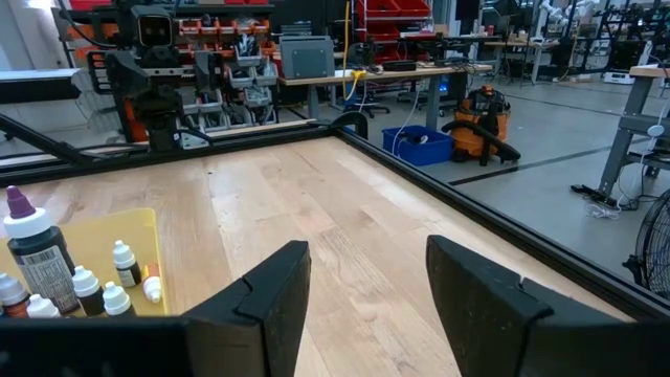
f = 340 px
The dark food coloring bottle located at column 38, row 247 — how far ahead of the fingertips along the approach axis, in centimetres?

Close to 14.0 centimetres.

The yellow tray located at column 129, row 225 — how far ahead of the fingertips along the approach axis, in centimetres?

Close to 20.8 centimetres.

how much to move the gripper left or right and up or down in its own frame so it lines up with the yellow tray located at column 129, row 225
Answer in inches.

You'd move 8.6 inches left and 3.8 inches down.

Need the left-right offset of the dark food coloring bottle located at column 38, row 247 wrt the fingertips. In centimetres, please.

It's 25.0 centimetres left.

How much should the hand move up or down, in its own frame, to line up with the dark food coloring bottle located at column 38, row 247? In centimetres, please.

You'd move 8.2 centimetres down.

